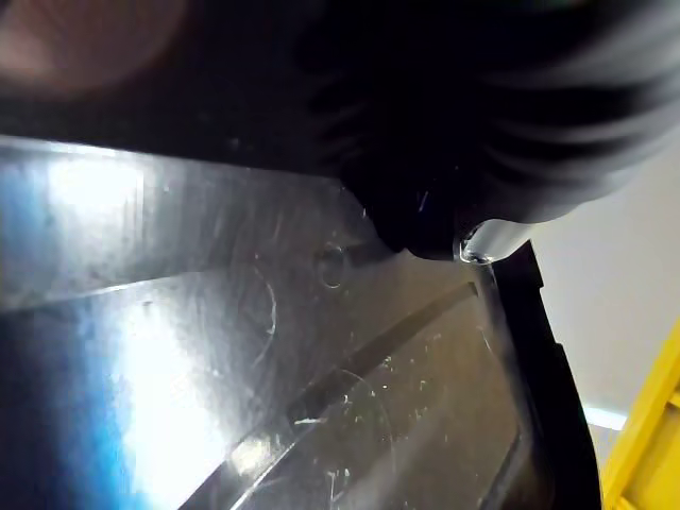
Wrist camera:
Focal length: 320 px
Work out which of the spot at pixel (400, 374) and the spot at pixel (207, 256) is closer to the camera. -> The spot at pixel (207, 256)
Order the spot at pixel (216, 412) and the spot at pixel (460, 402) by distance to the camera: which is closest? -> The spot at pixel (216, 412)
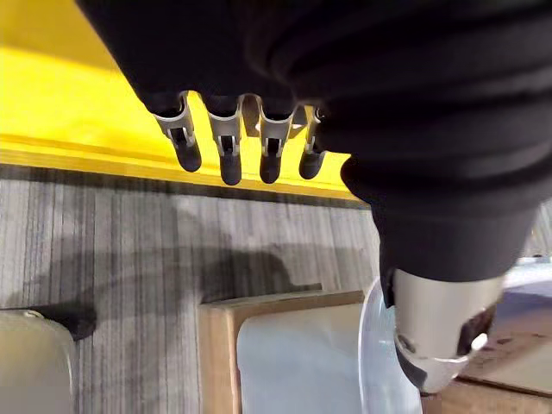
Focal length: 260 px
Work out which of the spot at pixel (172, 213) and the spot at pixel (421, 228) is closer to the camera. -> The spot at pixel (421, 228)
Order the spot at pixel (230, 137) and the spot at pixel (88, 371) by distance to the camera: which is closest? -> The spot at pixel (230, 137)
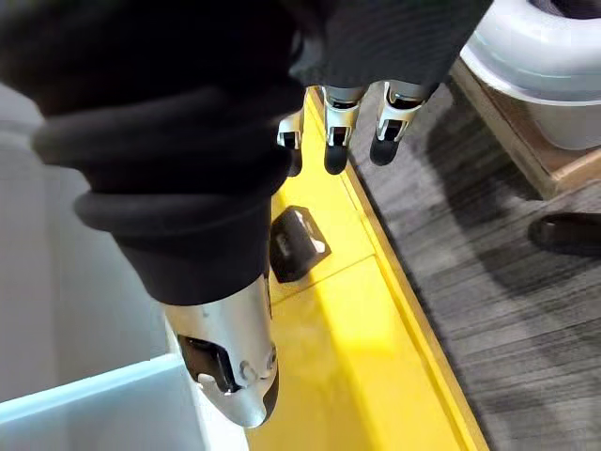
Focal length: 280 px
Work out which of the spot at pixel (507, 409) and the spot at pixel (351, 105) is closer to the camera. -> The spot at pixel (351, 105)
Order the spot at pixel (478, 128) and the spot at pixel (436, 401) by distance to the camera: which is closest? -> The spot at pixel (436, 401)
